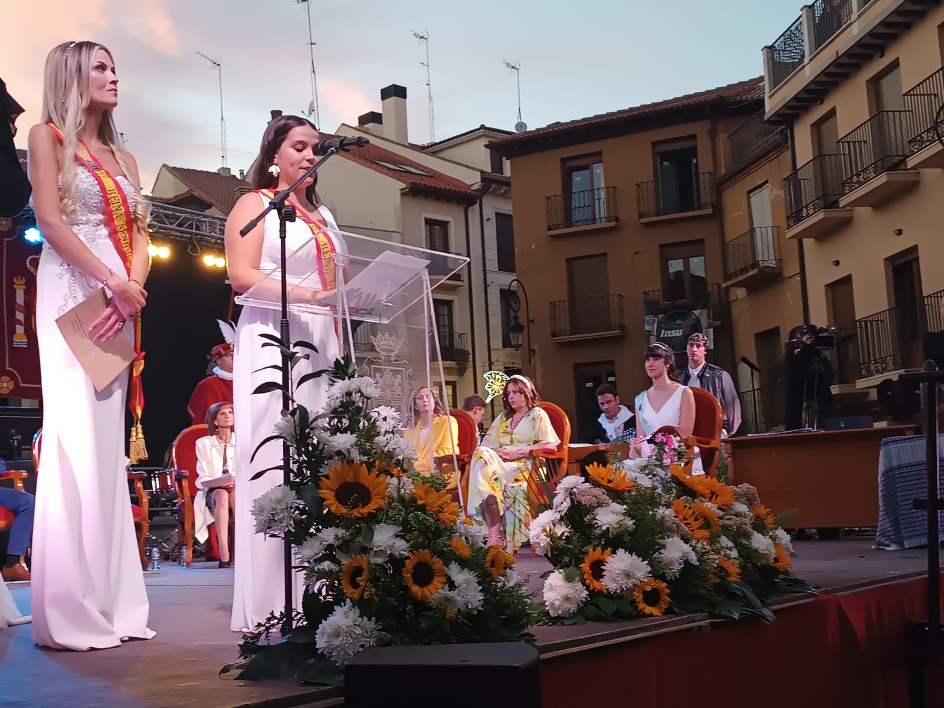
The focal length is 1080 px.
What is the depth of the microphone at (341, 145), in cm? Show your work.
Opposite edges: (312, 149), (369, 140)
True size across the line of sight ~ 18.9 cm
Size in the image = sqrt((369 - 312)**2 + (149 - 140)**2) = 58 px
Depth = focal length * true size / size in the image = 1080 * 18.9 / 58 = 351.9 cm
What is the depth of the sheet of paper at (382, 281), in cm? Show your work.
Opposite edges: (351, 311), (413, 256)
True size across the line of sight ~ 26.9 cm
Size in the image = sqrt((413 - 351)**2 + (311 - 256)**2) = 83 px
Depth = focal length * true size / size in the image = 1080 * 26.9 / 83 = 350.0 cm
